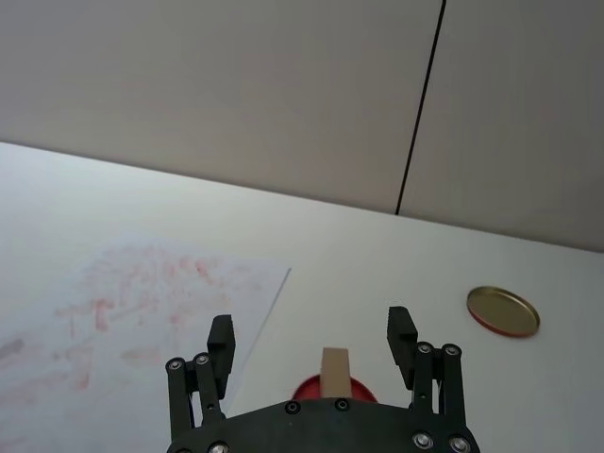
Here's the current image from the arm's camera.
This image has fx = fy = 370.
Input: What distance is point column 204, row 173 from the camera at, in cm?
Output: 58.9cm
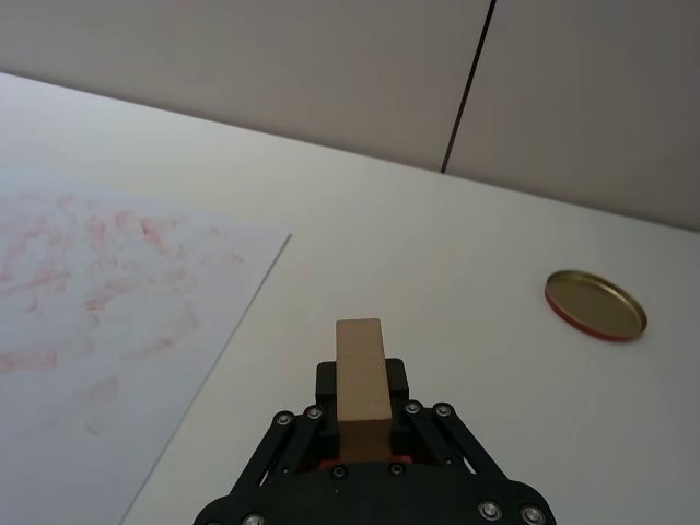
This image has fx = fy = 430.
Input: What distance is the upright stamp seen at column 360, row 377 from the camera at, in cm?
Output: 14.8cm
